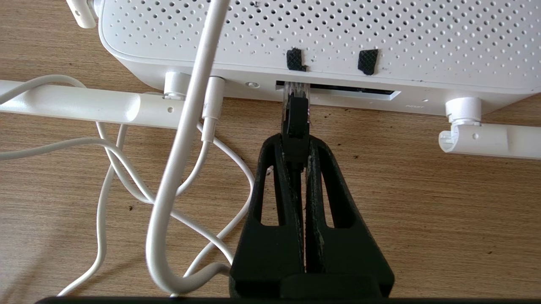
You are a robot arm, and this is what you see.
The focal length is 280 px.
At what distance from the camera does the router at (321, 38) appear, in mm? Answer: 124 millimeters
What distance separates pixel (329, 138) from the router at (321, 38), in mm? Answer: 55 millimeters
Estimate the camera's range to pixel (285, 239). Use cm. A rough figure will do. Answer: 8 centimeters
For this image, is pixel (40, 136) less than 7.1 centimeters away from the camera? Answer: No
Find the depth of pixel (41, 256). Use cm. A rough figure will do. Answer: 15 centimeters
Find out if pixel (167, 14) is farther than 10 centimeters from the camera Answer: Yes
